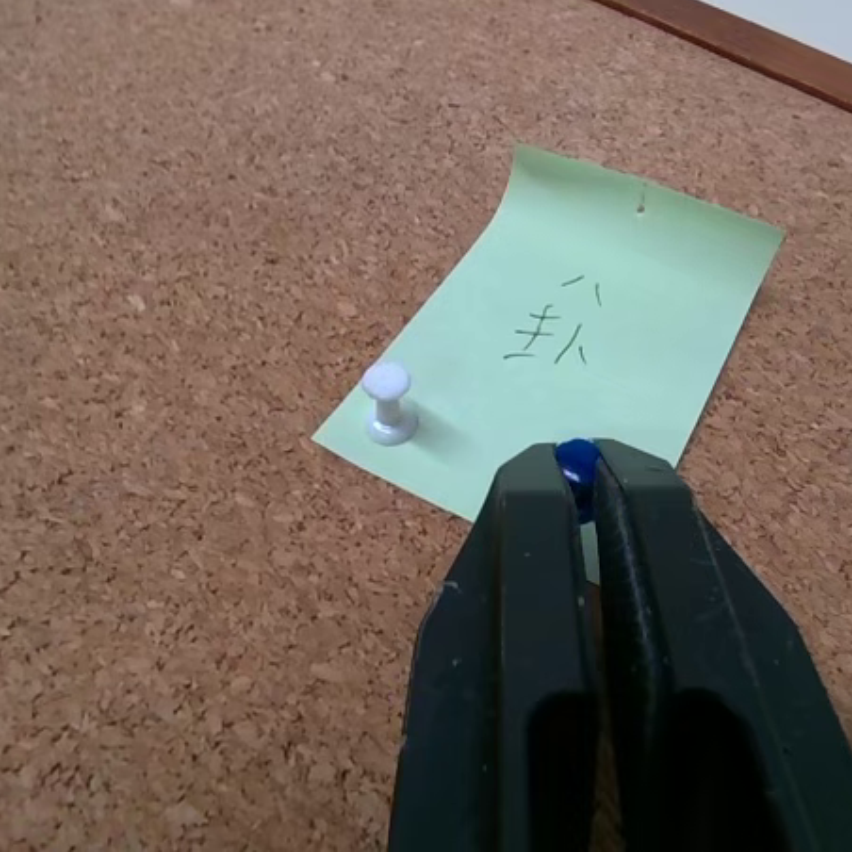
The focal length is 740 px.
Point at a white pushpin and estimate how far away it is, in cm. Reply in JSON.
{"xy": [385, 381], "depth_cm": 10.4}
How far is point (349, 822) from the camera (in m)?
0.082
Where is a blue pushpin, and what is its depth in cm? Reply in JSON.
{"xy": [577, 455], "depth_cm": 9.7}
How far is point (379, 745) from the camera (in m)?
0.087
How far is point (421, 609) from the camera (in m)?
0.096
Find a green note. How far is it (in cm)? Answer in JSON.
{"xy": [587, 319], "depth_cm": 12.9}
